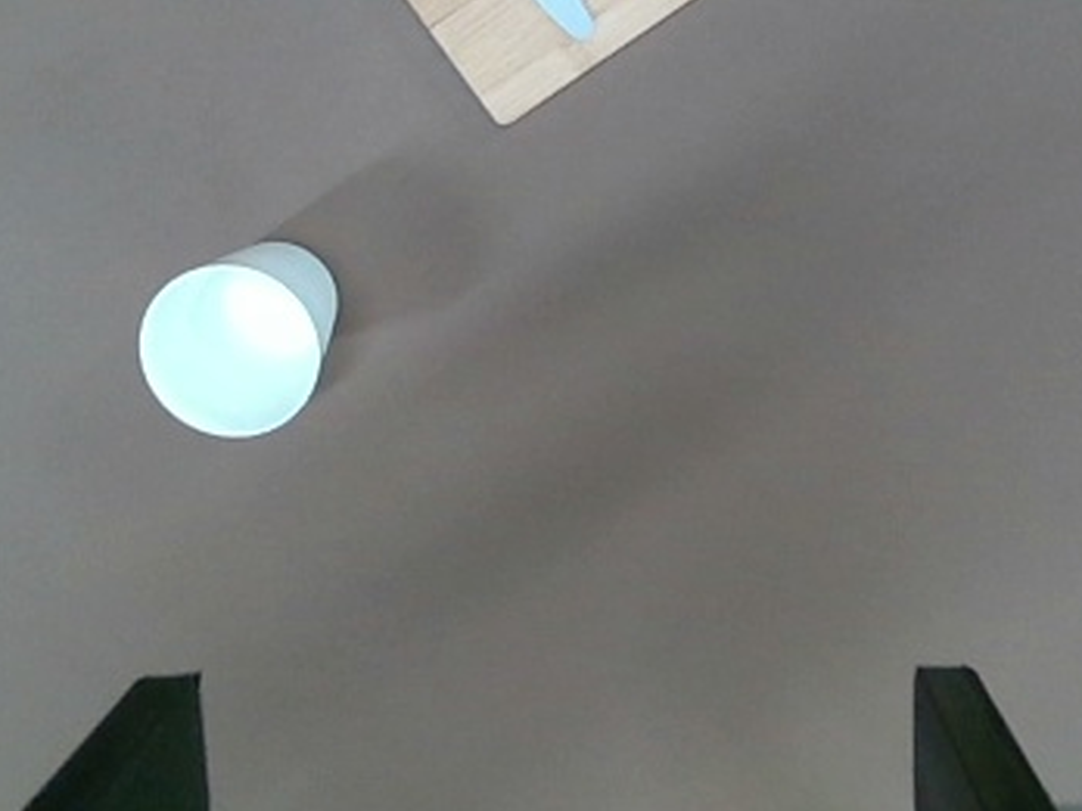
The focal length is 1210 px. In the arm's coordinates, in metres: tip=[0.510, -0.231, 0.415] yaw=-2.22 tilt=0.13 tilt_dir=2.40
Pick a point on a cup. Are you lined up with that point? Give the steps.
Cup: pixel (234, 337)
Where the gripper would land: (615, 158)
Error right in the image ≈ -0.162 m
Error up in the image ≈ -0.061 m
Image right, in the arm's axes = (cos(yaw), sin(yaw)) = (cos(-2.22), sin(-2.22)) = (-0.605, -0.797)
Image up, in the arm's axes = (-sin(yaw), cos(yaw)) = (0.797, -0.605)
Move = error right × image right + error up × image up = -0.162 × (-0.605, -0.797) + (-0.061) × (0.797, -0.605) = (0.049, 0.166) m
New position = tip + move = (0.510, -0.231) + (0.049, 0.166) = (0.559, -0.065) m
Length of the move = √(0.049² + 0.166²) = 0.173 m
Lined up (within 0.02 m)? 0.173 ≥ 0.02, so no
